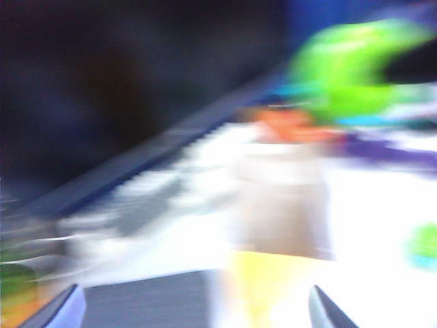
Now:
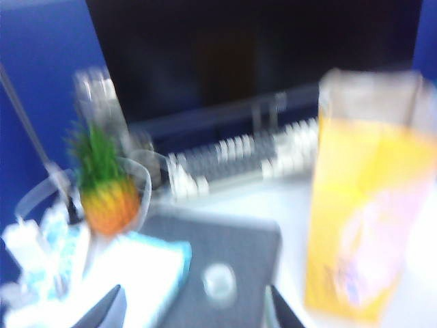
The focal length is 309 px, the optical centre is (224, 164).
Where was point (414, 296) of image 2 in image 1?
[350, 312]
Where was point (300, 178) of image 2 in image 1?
[224, 203]
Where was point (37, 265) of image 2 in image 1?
out of view
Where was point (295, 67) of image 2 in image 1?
[189, 103]
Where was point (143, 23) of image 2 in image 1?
out of view
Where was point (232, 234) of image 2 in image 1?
[174, 302]
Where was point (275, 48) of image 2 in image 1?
[162, 93]
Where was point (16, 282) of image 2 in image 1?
out of view
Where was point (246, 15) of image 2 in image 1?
[118, 70]
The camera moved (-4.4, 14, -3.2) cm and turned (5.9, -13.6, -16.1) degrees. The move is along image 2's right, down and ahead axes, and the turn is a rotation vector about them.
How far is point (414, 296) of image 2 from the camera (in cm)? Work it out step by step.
In image 1: (350, 312)
Lens distortion: small
Without the rotation = (350, 312) rotated by (-5.9, 13.6, 16.1) degrees = (395, 423)
Parallax in y = 423 - 296 = 127 px
Pixels from centre = 423 - 164 = 259 px
Depth = (focal length * move down - pixels from centre * move ahead) / parallax = (309 * 14 - 259 * (-3.2)) / 127 = (4326 - (-828.8)) / 127 = 5154.8 / 127 = 40.6 cm
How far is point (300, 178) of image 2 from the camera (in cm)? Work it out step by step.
In image 1: (224, 203)
Lens distortion: small
Without the rotation = (224, 203) rotated by (-5.9, 13.6, 16.1) degrees = (282, 246)
Parallax in y = 246 - 178 = 68 px
Pixels from centre = 246 - 164 = 82 px
Depth = (focal length * move down - pixels from centre * move ahead) / parallax = (309 * 14 - 82 * (-3.2)) / 68 = (4326 - (-262.4)) / 68 = 4588.4 / 68 = 67.5 cm
